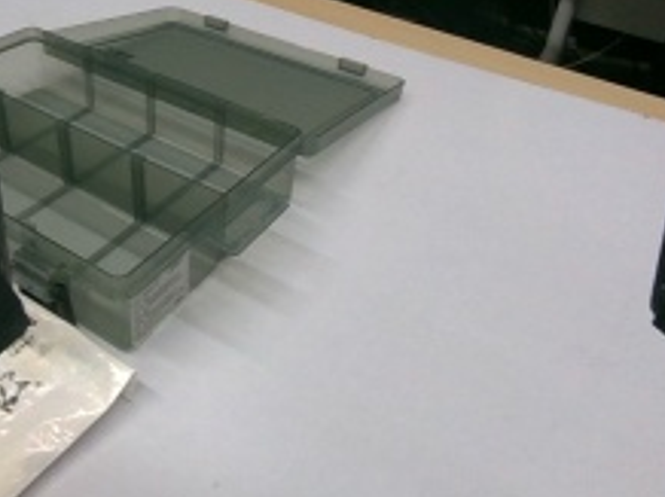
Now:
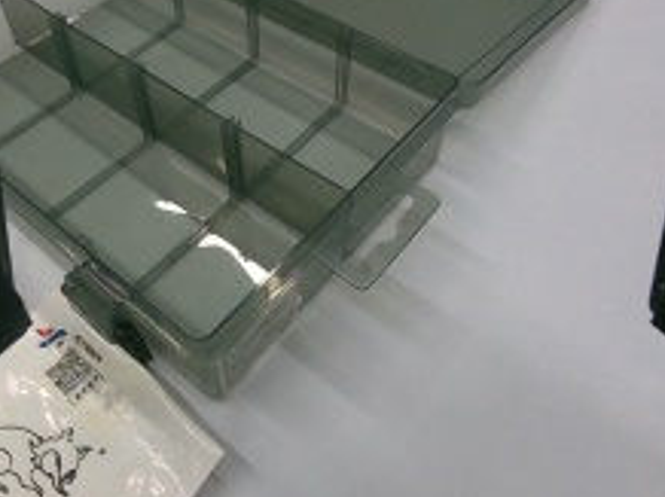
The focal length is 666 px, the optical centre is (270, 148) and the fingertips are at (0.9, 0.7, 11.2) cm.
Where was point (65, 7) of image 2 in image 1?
[3, 87]
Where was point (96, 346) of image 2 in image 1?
[32, 314]
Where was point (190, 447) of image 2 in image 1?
[108, 372]
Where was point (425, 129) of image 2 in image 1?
[278, 160]
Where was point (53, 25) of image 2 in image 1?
out of view
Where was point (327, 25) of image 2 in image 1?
[208, 99]
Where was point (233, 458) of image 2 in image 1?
[140, 387]
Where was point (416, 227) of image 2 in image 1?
[272, 218]
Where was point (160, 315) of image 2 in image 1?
[85, 268]
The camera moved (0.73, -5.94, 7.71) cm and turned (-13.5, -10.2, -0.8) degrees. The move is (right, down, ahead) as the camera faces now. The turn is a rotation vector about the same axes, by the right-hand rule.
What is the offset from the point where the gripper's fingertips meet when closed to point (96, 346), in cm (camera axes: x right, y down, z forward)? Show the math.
Match in image 1: (32, 314)
Lens distortion: small
Corrected for the turn = (32, 314) rotated by (13.5, 10.2, 0.8) degrees = (163, 147)
Parallax in y = 147 − 346 = -199 px
Pixels from centre = 147 − 148 = -1 px
Depth = (focal length × move down − pixels from centre × move ahead) ÷ parallax = (666 × (-5.94) − (-1) × 7.71) ÷ (-199) = (-3956.04 − (-7.71)) ÷ (-199) = -3948.33 ÷ (-199) = 19.8 cm
Right of the camera = (x − centre x) × depth ÷ focal length = (96 − 270) × 19.8 ÷ 666 = -5.2 cm
Down from the camera = (y − centre y) × depth ÷ focal length = (346 − 148) × 19.8 ÷ 666 = 5.9 cm
From the fingertips = (right, down, depth) − fingertips = (-5.2, 5.9, 19.8) − (0.9, 0.7, 11.2) = (-6.1, 5.2, 8.6) cm
Between the fingers? no
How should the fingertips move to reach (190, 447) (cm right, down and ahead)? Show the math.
Match in image 1: (108, 372)
Lens distortion: small
Corrected for the turn = (108, 372) rotated by (13.5, 10.2, 0.8) degrees = (233, 202)
Parallax in y = 202 − 447 = -245 px
Pixels from centre = 202 − 148 = 54 px
Depth = (focal length × move down − pixels from centre × move ahead) ÷ parallax = (666 × (-5.94) − 54 × 7.71) ÷ (-245) = (-3956.04 − 416.34) ÷ (-245) = -4372.38 ÷ (-245) = 17.8 cm
Right of the camera = (x − centre x) × depth ÷ focal length = (190 − 270) × 17.8 ÷ 666 = -2.1 cm
Down from the camera = (y − centre y) × depth ÷ focal length = (447 − 148) × 17.8 ÷ 666 = 8.0 cm
From the fingertips = (right, down, depth) − fingertips = (-2.1, 8.0, 17.8) − (0.9, 0.7, 11.2) = (-3.0, 7.3, 6.6) cm
Between the fingers? no
